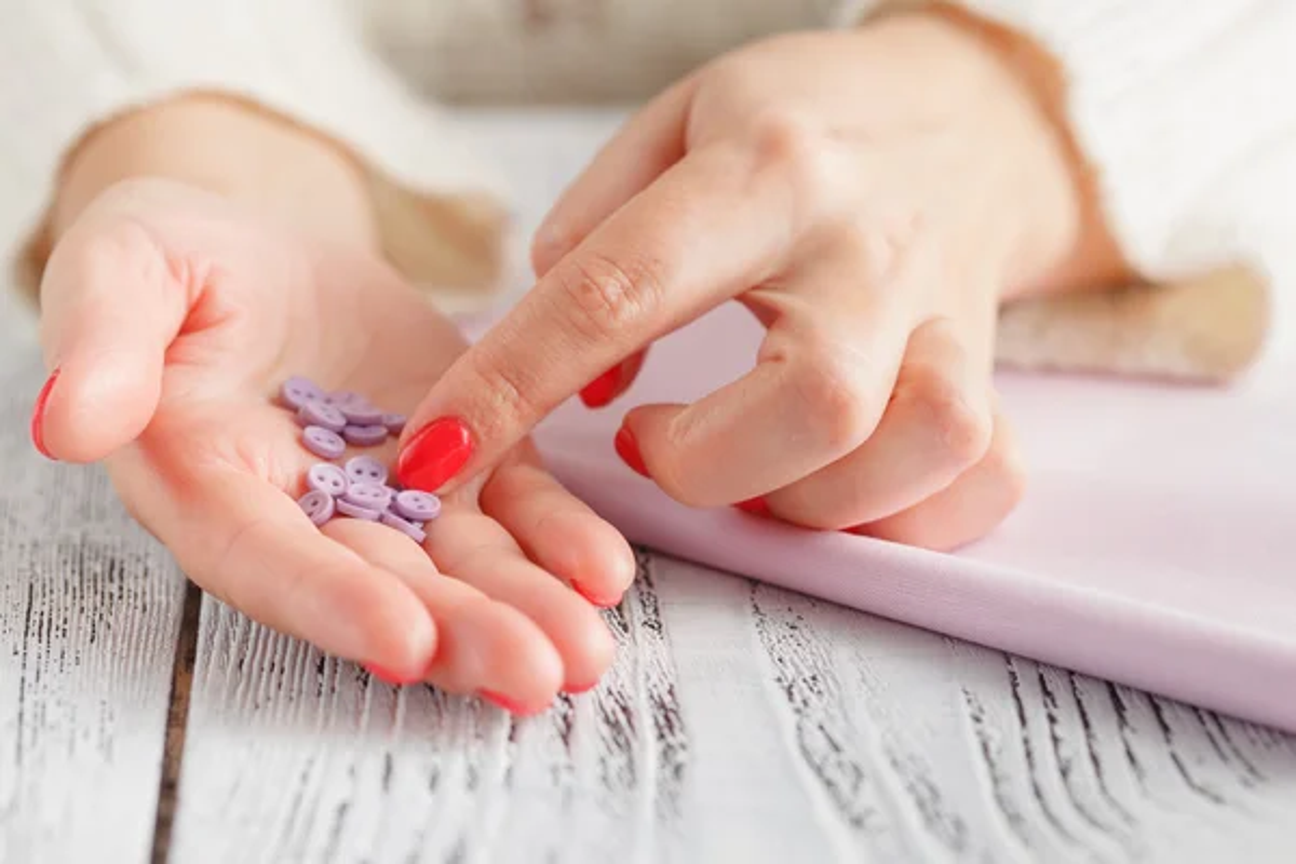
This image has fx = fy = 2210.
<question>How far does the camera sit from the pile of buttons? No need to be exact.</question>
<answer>approx. 13 inches</answer>
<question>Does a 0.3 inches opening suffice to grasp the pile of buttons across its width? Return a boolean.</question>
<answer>false</answer>
